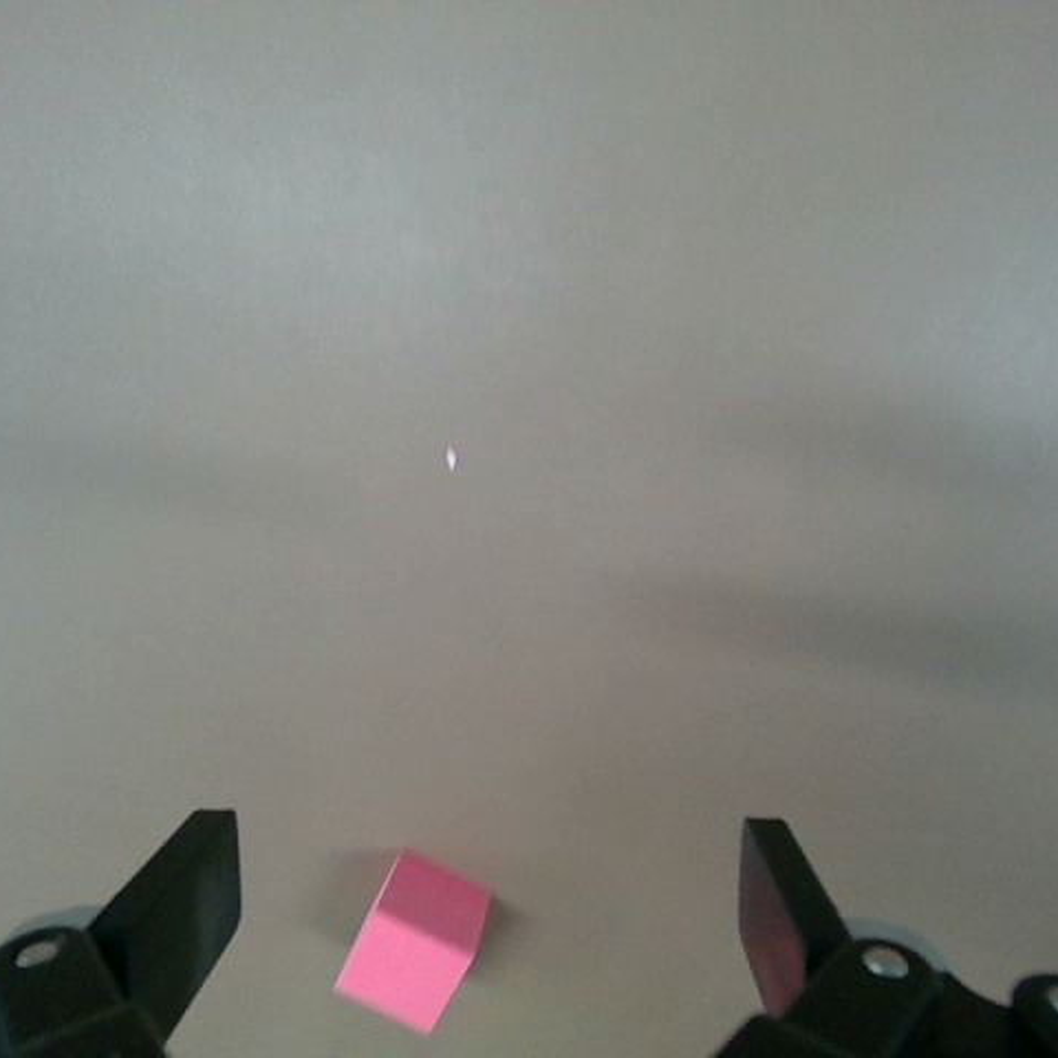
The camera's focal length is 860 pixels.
Side to side, the width of the block at <417, 942> is about 6.2 centimetres.
In camera coordinates, the block at <417, 942> has a depth of 46.7 centimetres.
